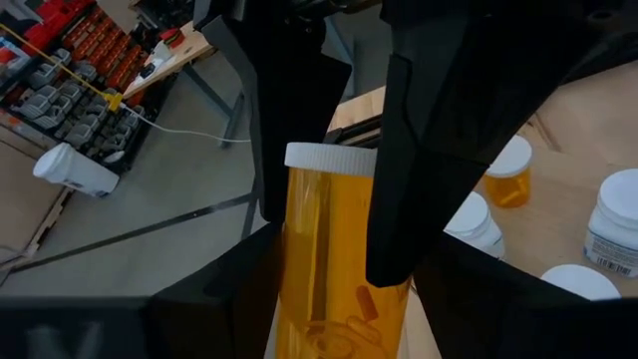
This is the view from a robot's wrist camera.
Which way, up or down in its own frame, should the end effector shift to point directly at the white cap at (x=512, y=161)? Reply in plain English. The gripper should go down.
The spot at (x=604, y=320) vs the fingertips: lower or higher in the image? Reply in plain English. In the image, the spot at (x=604, y=320) appears lower than the fingertips.
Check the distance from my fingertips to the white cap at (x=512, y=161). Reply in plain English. Roughly 23.3cm.
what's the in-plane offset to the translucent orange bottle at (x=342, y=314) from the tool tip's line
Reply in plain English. I'd say 0.4cm to the left and 1.0cm down.
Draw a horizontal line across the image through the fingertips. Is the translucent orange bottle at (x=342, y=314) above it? No.
